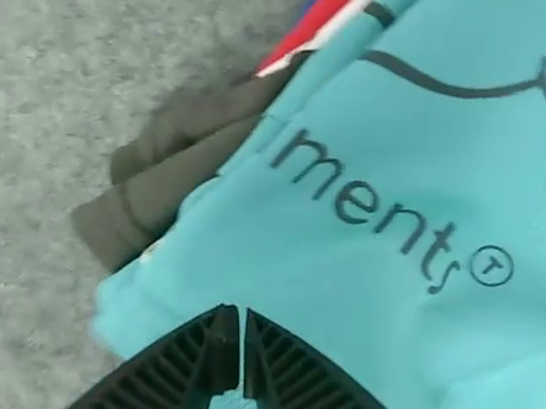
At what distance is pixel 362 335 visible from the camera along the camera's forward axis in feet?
0.514

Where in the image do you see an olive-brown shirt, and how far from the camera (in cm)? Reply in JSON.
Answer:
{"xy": [168, 171], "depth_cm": 16.4}

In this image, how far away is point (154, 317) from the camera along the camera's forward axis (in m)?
0.158

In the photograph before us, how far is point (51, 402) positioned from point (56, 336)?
30mm

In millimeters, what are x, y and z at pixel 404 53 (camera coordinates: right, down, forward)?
(34, -38, 143)

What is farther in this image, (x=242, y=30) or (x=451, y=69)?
(x=242, y=30)

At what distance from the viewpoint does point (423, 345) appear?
15.7 cm

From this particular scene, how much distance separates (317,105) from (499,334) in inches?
3.26

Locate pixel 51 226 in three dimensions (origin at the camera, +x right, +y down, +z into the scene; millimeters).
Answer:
(-89, 9, 224)

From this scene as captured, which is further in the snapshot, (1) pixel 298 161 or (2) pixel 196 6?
(2) pixel 196 6

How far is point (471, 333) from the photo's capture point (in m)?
0.157

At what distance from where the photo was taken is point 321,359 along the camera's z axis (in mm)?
110

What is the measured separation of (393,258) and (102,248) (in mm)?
88

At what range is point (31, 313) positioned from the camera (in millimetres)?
230

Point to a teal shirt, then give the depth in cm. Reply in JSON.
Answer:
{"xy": [450, 219], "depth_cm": 15.2}

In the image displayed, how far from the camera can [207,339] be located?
0.380ft

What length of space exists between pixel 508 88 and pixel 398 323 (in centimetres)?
6.9

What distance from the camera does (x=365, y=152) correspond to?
148 millimetres

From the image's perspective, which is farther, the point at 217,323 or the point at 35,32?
the point at 35,32
